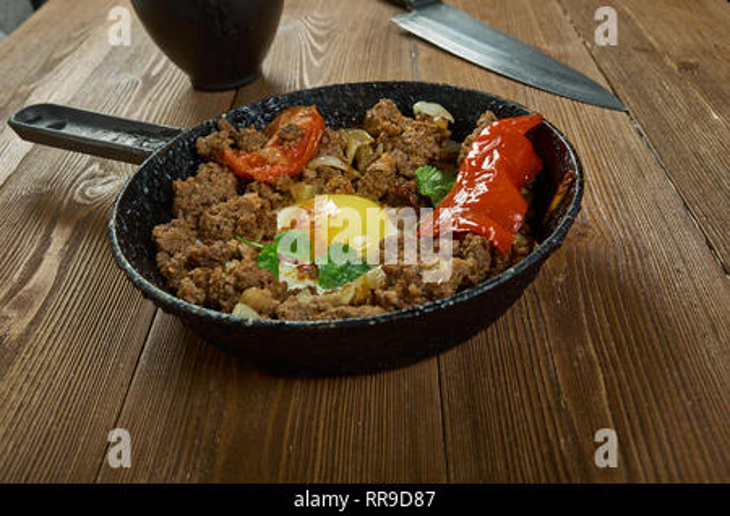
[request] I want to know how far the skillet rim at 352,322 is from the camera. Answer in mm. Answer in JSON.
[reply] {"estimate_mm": 360}
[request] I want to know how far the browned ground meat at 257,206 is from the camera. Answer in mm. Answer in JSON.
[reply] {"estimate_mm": 466}
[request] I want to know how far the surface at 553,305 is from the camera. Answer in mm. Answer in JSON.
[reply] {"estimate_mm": 443}
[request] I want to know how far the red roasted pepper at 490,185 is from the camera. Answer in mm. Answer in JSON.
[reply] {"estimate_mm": 441}
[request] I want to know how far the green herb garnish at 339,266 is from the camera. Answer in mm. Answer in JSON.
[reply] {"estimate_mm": 433}
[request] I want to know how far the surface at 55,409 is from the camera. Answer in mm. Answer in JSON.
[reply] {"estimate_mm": 414}
